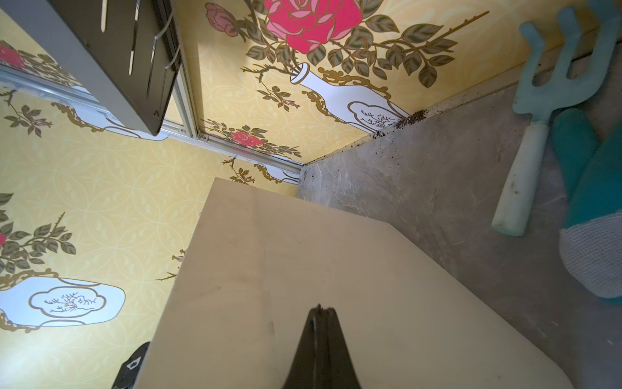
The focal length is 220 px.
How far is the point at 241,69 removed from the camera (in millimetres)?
414

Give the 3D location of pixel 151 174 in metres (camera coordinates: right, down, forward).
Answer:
(-0.570, -0.068, 0.750)

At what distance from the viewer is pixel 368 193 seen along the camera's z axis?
1.501ft

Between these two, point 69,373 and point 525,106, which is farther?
point 69,373

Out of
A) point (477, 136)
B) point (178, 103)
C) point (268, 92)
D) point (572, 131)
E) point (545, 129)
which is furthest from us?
point (178, 103)

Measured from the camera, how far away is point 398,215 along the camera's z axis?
0.37 meters

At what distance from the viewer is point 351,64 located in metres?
0.34

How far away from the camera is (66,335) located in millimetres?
635

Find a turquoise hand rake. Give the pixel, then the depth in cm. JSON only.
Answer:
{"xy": [552, 84], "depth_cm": 22.0}

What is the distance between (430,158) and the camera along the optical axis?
342 mm

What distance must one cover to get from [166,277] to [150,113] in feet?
2.18

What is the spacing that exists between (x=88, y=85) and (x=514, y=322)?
0.43 metres

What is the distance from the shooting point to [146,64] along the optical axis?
0.25m

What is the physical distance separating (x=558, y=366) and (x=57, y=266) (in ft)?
3.44

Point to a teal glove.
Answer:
(592, 188)

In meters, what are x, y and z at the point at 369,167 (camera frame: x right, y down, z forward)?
(0.114, -0.057, 0.478)

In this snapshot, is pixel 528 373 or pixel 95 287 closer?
pixel 528 373

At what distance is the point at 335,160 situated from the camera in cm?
63.8

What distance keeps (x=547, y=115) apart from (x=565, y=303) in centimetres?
16.2
